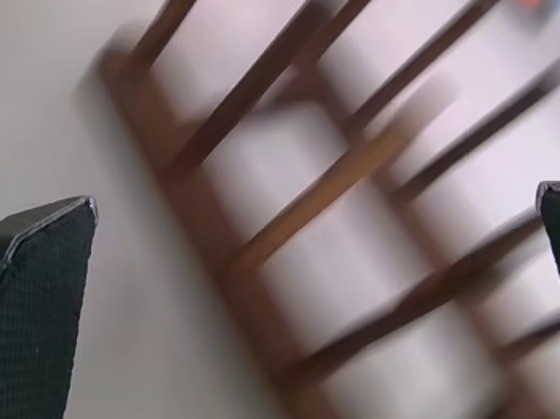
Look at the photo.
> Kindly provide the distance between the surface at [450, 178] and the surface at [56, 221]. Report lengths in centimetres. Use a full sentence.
The surface at [450, 178] and the surface at [56, 221] are 25.6cm apart.
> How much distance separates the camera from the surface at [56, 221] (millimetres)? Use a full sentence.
Seen from the camera, the surface at [56, 221] lies at a depth of 86mm.
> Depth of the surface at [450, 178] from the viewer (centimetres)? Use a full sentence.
Measured from the camera, the surface at [450, 178] is 31.5cm away.
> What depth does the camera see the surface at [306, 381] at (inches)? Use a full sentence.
Seen from the camera, the surface at [306, 381] lies at a depth of 7.7in.
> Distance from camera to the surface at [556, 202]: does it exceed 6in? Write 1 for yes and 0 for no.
0
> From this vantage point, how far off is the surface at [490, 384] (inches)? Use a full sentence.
Along the camera's viewing axis, the surface at [490, 384] is 9.8in out.
